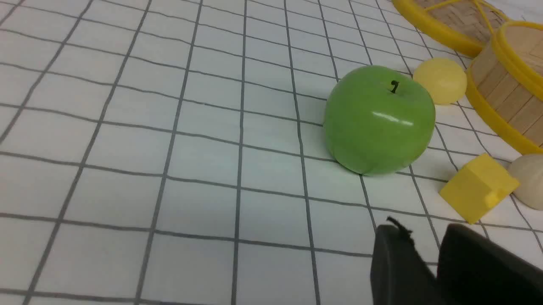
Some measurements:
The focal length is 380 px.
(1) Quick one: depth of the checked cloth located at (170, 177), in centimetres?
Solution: Depth: 23.6 centimeters.
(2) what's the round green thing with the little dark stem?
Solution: looks like a toy apple
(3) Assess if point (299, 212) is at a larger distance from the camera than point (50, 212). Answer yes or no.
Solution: yes
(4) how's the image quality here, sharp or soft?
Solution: It's a bit soft and low-res, but the main objects are still easy to make out.
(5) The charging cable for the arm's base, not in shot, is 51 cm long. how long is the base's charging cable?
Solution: The charging cable is 51 cm long.
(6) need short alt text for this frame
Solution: A green apple and a small yellow block on a white surface with a dark grid, with a dark gripper in the corner.
